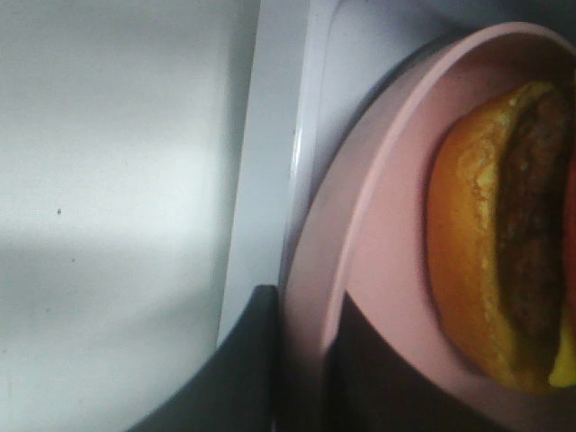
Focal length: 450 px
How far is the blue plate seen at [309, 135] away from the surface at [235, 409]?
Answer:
This image doesn't seem to have a blue plate in it.
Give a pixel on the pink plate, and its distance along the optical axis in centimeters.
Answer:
[389, 226], 14.4cm
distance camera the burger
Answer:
13.7cm
